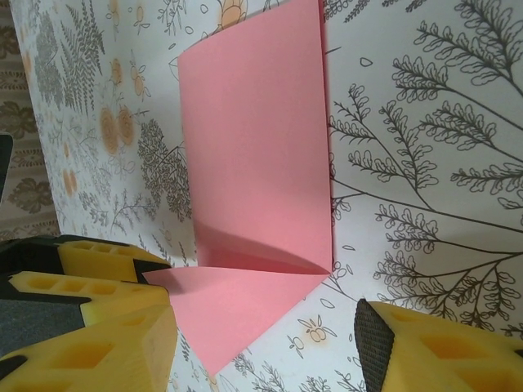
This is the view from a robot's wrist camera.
fingertips—the paper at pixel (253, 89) distance? Roughly is fine. Write numbers in words.
nine centimetres

